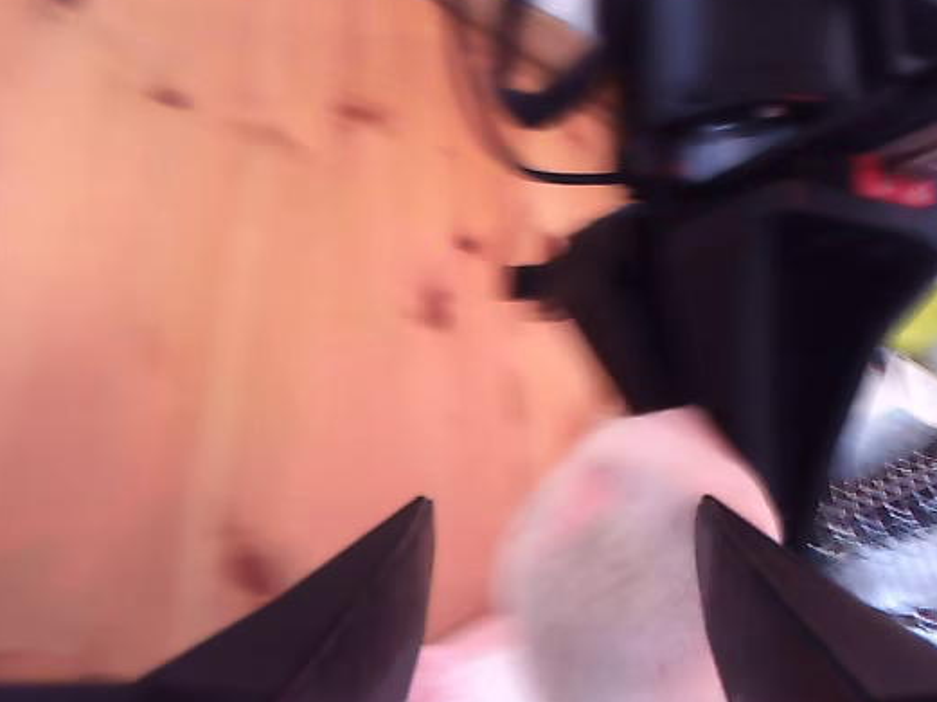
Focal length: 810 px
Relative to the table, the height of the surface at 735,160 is 31.4 centimetres.
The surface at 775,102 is 32.6 centimetres above the table.
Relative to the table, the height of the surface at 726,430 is 29.2 centimetres.
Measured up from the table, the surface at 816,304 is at 30.8 centimetres.
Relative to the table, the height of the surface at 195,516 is 0.0 centimetres.
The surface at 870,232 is 32.7 centimetres above the table.
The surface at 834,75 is 33.5 centimetres above the table.
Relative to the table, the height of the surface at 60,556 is 0.0 centimetres.
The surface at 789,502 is 28.8 centimetres above the table.
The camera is 37.2 centimetres above the table.
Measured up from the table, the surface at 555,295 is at 26.4 centimetres.
